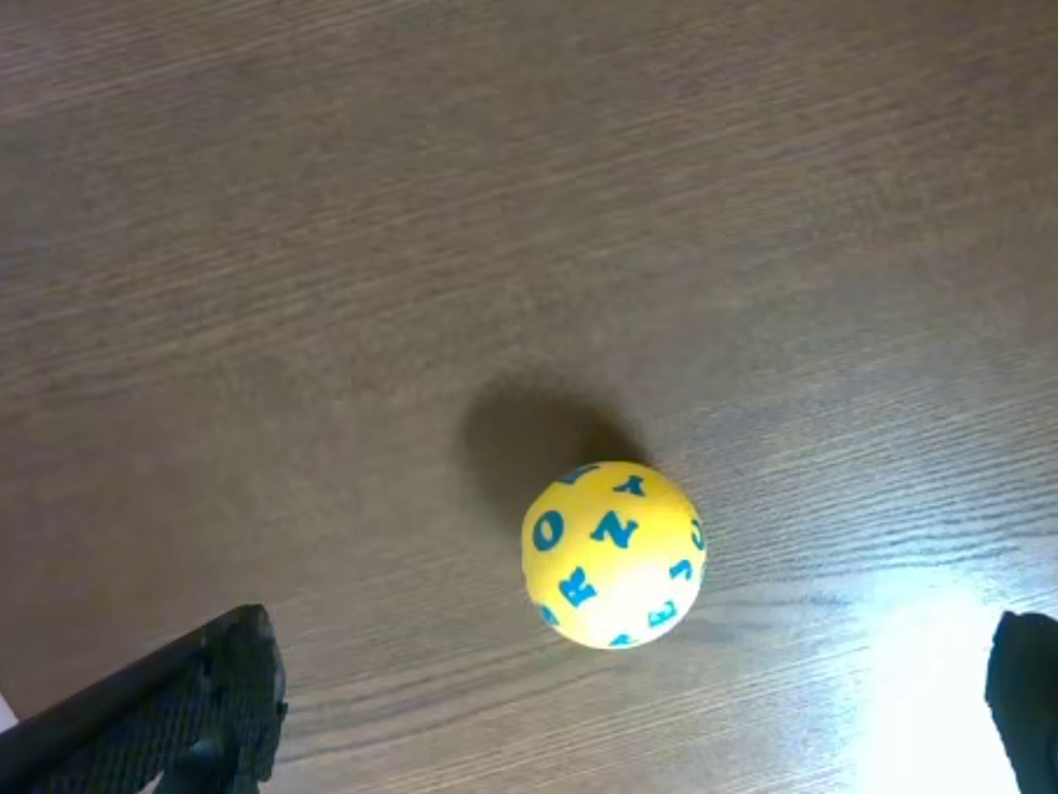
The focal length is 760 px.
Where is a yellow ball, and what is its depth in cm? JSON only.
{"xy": [612, 532], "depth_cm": 24.7}
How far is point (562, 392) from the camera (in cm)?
30.1
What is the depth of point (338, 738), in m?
0.312
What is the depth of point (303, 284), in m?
0.289
